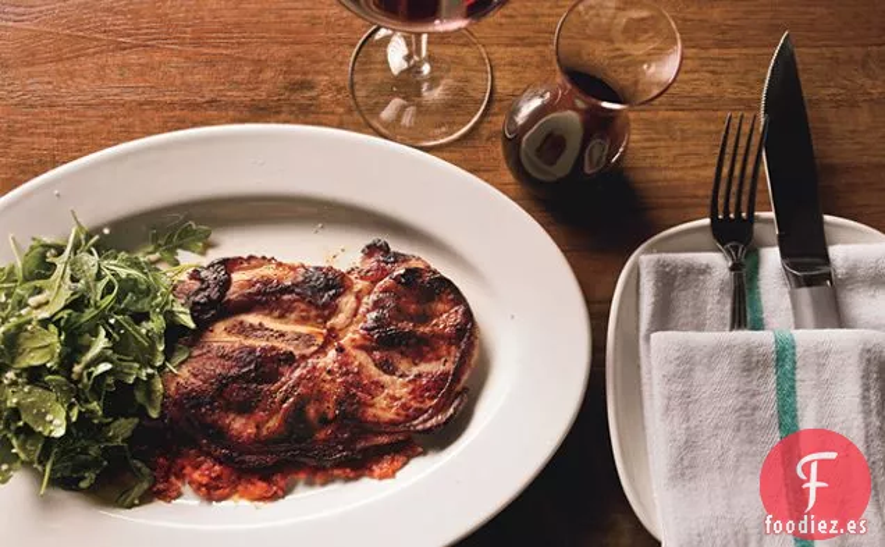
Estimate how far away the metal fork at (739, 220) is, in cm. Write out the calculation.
Edges: (750, 115), (730, 329)
Actual size parallel to the image plane ≈ 10.3 cm
Apparent size = sqrt((750 - 730)^2 + (329 - 115)^2) = 215 px
Focal length ≈ 1100 px
Depth = focal length * actual size / apparent size = 1100 * 10.3 / 215 = 52.7 cm
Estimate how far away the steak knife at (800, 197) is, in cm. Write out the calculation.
Edges: (783, 33), (830, 327)
Actual size parallel to the image plane ≈ 14.4 cm
Apparent size = sqrt((830 - 783)^2 + (327 - 33)^2) = 298 px
Depth = focal length * actual size / apparent size = 1100 * 14.4 / 298 = 53.2 cm
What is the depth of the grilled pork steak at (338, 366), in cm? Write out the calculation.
Edges: (167, 374), (471, 372)
Actual size parallel to the image plane ≈ 13.9 cm
Apparent size = sqrt((471 - 167)^2 + (374 - 372)^2) = 304 px
Depth = focal length * actual size / apparent size = 1100 * 13.9 / 304 = 50.3 cm
